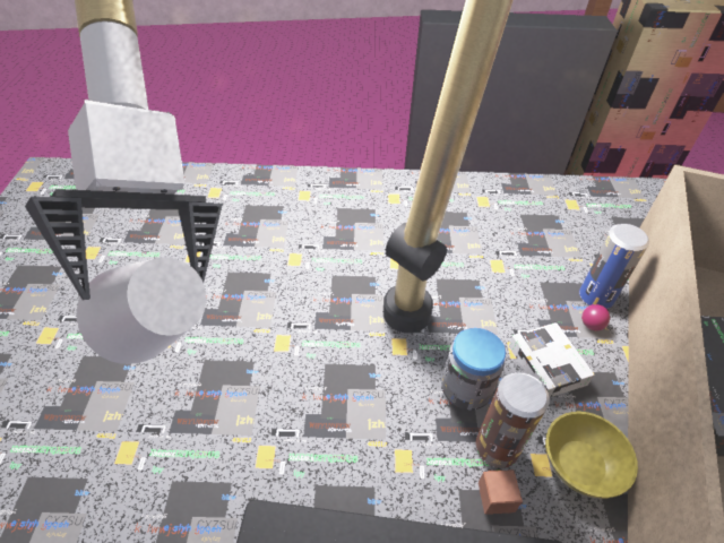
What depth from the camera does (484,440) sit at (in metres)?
0.605

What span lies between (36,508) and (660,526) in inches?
25.84

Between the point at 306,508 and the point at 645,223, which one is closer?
the point at 306,508

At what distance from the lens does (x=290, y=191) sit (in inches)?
38.41

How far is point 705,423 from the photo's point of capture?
0.487 m

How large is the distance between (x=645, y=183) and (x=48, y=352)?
1072 millimetres

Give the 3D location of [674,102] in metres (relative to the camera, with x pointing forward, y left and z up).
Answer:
(1.639, -0.982, 0.531)

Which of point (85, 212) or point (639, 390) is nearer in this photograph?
point (639, 390)

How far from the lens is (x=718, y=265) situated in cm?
85.0

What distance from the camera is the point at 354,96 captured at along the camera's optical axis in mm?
2612

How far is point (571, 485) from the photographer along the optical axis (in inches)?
22.86

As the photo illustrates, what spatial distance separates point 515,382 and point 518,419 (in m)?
0.038

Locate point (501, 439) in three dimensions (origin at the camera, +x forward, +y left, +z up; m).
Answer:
(0.575, -0.154, -0.185)

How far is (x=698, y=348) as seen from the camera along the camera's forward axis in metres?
0.545

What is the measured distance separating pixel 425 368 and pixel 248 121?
6.548 feet

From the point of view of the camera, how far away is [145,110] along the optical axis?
394mm

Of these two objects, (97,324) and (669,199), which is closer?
(97,324)
